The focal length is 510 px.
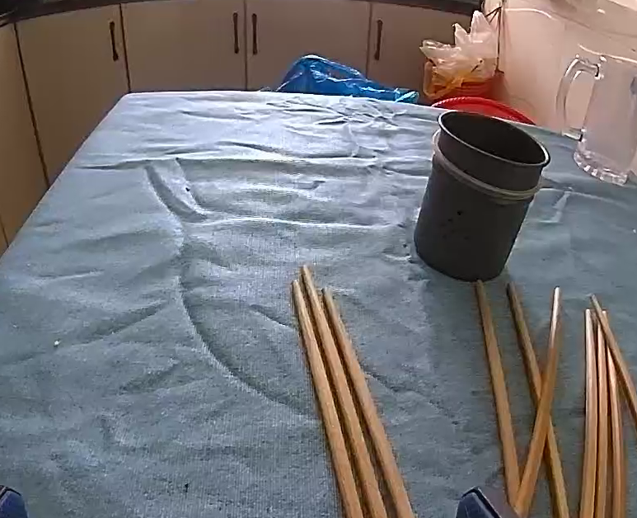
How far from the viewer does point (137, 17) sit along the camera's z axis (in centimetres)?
132.8

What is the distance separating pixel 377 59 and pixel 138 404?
1.441 m

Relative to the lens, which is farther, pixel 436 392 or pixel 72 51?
pixel 72 51

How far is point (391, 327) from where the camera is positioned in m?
0.309

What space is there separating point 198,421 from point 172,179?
25.5 cm

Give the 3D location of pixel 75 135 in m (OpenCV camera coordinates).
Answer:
(-0.790, -0.440, 1.528)

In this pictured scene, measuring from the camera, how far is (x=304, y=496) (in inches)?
8.27

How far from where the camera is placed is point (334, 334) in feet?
0.970

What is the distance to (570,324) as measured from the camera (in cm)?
33.5

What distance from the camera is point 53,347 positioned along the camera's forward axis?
26.1 cm

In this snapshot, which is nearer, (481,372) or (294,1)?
(481,372)

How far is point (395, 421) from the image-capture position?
0.252 m

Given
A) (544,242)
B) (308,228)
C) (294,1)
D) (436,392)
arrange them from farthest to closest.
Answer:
(294,1)
(544,242)
(308,228)
(436,392)

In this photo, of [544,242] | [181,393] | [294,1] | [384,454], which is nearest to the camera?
[384,454]

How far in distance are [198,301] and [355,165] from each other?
0.785 feet

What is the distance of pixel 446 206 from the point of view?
33.7 cm

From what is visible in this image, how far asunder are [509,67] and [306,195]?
1.081 meters

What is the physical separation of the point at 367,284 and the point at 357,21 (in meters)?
1.291

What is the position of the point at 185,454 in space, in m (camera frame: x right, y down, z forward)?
(-0.062, 0.091, 0.220)

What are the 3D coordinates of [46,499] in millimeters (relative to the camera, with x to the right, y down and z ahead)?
(-122, 106, 186)

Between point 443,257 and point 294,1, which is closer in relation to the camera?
point 443,257

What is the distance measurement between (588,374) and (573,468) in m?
0.076

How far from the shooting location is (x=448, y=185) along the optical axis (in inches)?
12.93
